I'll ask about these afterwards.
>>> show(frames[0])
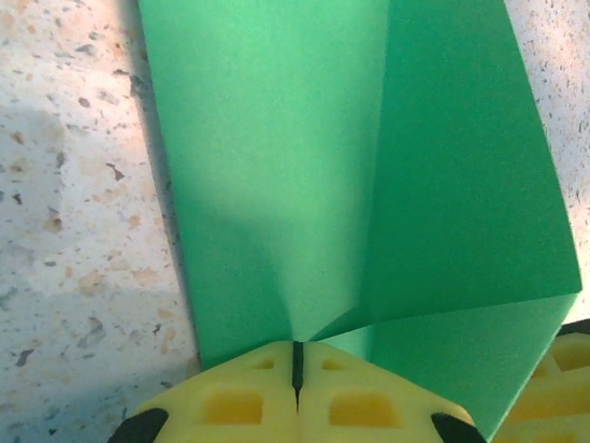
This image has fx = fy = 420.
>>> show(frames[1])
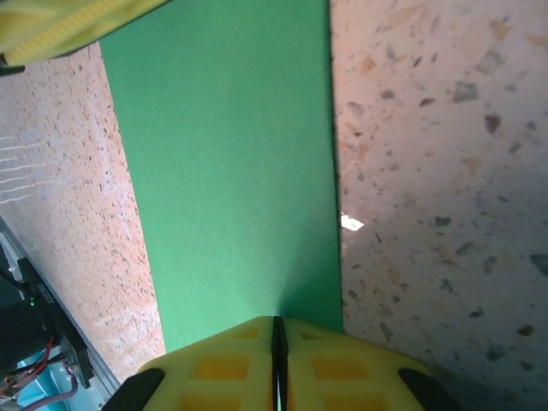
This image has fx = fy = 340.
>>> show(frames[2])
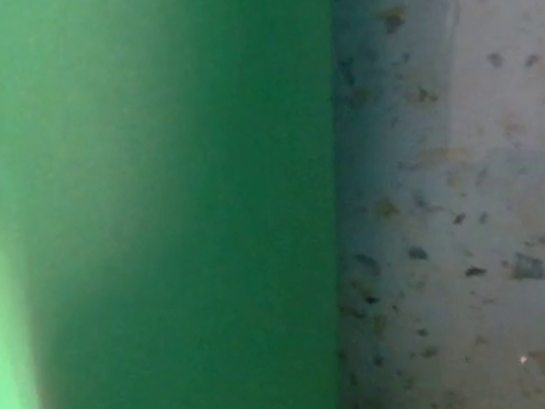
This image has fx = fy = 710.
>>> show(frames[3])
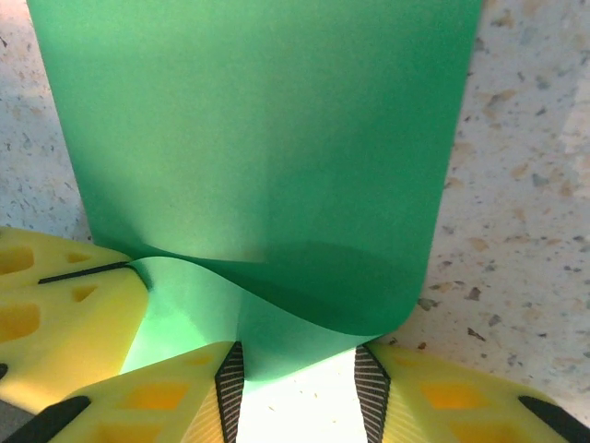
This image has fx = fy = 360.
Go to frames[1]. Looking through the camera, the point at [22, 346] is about 0.354 m away.
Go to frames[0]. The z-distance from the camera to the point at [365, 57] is 0.103 m.
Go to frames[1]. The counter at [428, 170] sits 0.053 m from the camera.
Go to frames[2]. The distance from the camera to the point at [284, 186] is 0.071 m.
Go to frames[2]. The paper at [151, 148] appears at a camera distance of 0.066 m.
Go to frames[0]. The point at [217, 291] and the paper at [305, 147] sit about 0.036 m from each other.
